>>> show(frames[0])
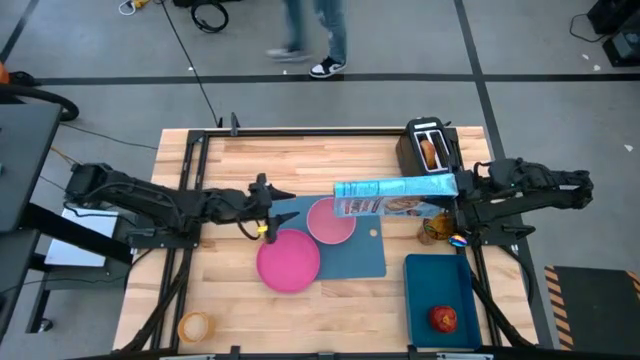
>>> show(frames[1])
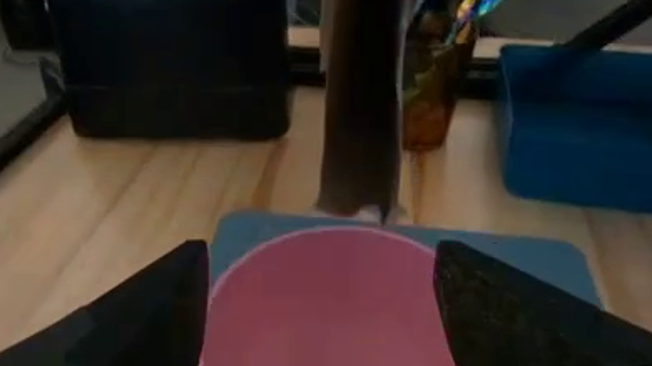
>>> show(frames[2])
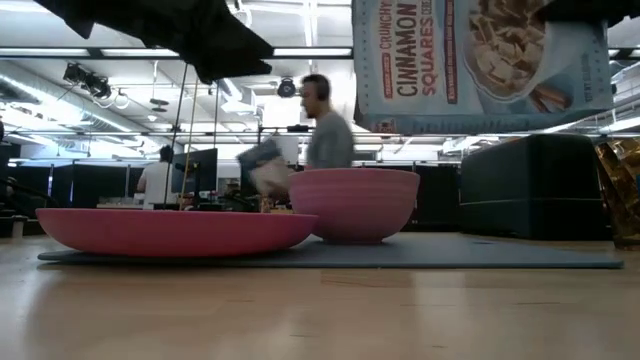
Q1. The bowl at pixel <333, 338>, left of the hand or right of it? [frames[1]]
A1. right

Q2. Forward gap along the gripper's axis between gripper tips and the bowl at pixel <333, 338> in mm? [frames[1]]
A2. 170

